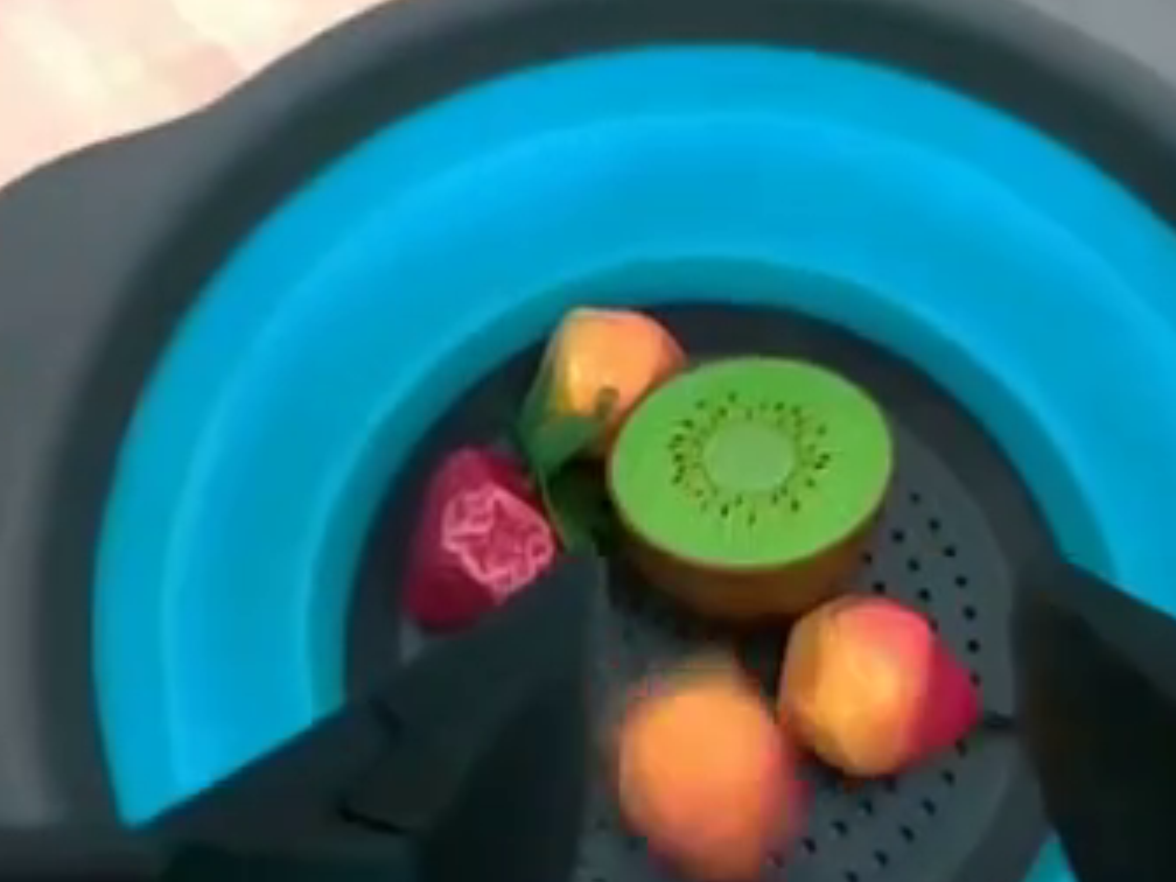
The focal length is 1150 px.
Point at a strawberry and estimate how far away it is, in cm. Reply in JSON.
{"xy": [477, 540], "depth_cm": 19.9}
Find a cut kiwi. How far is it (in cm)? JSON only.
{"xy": [747, 484], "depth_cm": 20.0}
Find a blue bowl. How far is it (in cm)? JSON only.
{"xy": [218, 523], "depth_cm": 17.5}
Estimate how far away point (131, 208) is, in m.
0.163
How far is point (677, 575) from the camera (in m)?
0.198
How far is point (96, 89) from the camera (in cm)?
32.9
